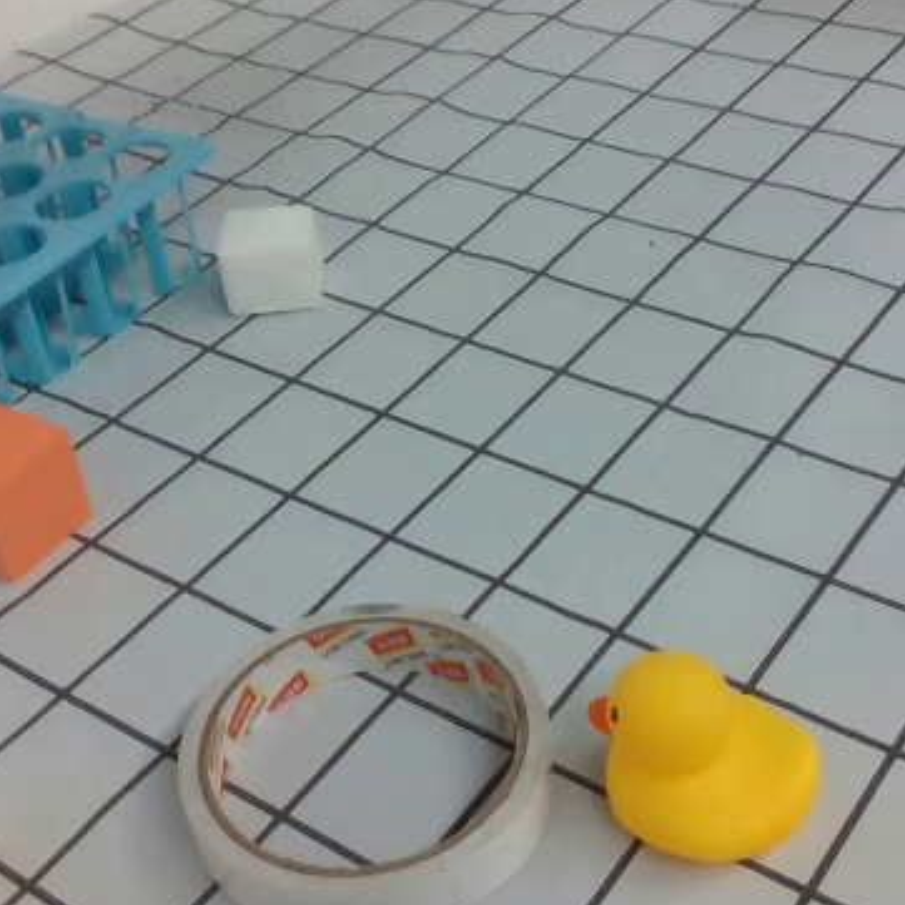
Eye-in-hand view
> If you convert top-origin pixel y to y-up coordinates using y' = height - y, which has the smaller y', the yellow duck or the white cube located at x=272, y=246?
The yellow duck.
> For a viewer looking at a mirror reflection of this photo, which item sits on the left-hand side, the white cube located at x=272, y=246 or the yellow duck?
The yellow duck.
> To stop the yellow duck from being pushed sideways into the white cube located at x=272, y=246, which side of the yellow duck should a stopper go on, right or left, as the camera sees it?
Left.
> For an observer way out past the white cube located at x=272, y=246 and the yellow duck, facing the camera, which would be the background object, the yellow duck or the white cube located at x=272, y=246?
The yellow duck.
